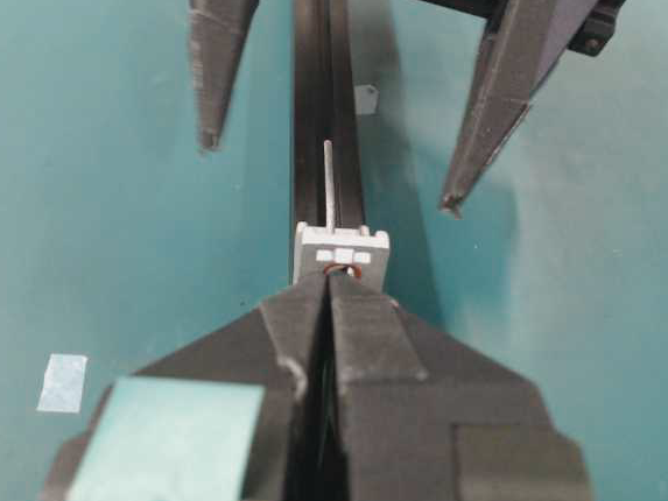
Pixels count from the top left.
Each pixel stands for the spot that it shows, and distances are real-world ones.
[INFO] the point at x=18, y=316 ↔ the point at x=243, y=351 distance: 13.8 cm
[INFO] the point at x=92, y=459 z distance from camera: 7.8 cm
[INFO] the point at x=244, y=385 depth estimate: 9.1 cm
